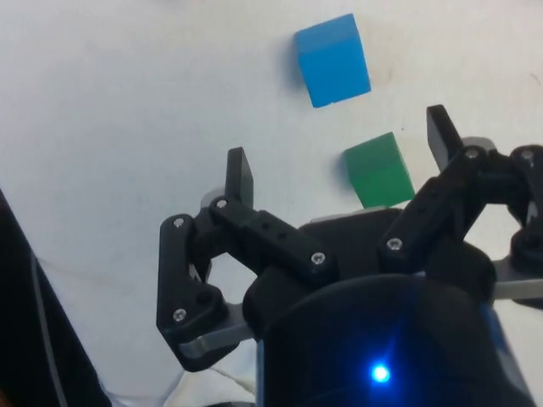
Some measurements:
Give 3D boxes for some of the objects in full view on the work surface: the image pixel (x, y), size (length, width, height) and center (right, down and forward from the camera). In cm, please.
- blue cube: [332, 62], [5.0, 4.9, 5.4], [5.0, -12.1, 43.2] cm
- green cube: [378, 175], [5.1, 4.2, 5.8], [10.2, -3.2, 49.8] cm

